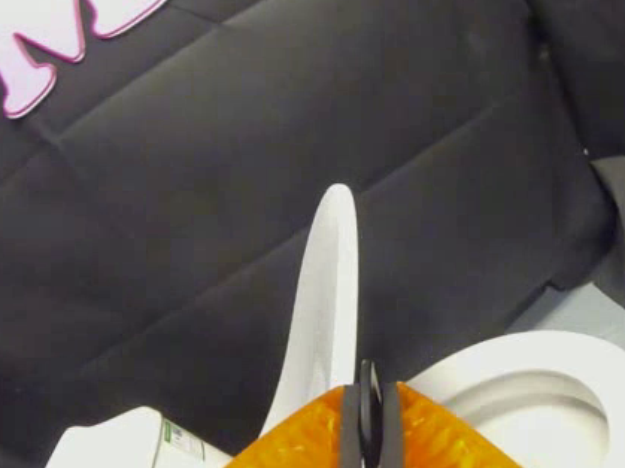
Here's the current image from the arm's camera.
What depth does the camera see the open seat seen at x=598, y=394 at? Around 0.36 metres
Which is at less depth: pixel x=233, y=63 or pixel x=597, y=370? Pixel x=597, y=370
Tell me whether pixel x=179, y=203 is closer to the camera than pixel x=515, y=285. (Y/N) Y
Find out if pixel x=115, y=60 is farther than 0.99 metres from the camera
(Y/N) N
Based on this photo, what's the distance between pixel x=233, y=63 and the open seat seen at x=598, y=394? Around 0.69 metres
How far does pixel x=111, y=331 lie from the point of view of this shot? Around 0.82 metres
